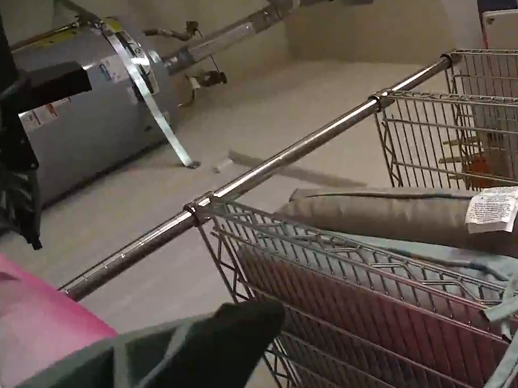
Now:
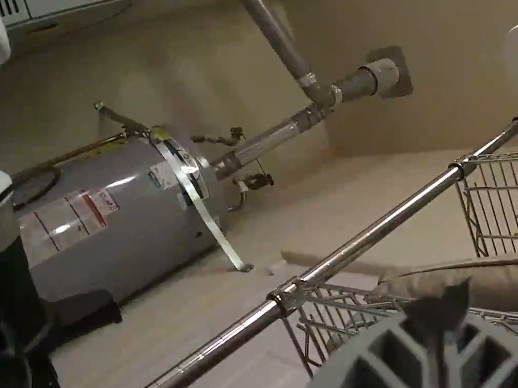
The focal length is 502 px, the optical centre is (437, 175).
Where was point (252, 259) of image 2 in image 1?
[200, 156]
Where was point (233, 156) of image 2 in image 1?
[187, 52]
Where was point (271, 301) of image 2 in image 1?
[187, 211]
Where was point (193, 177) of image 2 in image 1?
[144, 71]
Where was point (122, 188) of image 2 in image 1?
hidden
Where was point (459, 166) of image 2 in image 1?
[378, 99]
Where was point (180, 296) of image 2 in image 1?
[128, 188]
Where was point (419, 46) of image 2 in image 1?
out of view
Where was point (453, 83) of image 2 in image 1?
out of view
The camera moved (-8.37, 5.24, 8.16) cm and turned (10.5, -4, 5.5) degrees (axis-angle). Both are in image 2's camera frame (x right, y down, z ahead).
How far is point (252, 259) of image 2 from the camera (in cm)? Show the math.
Same point in image 1: (200, 156)
Lens distortion: too large to triangulate
Depth ≈ 213.8 cm
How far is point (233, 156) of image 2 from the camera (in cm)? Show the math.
Same point in image 1: (187, 52)
Lens distortion: too large to triangulate
Depth ≈ 246.5 cm
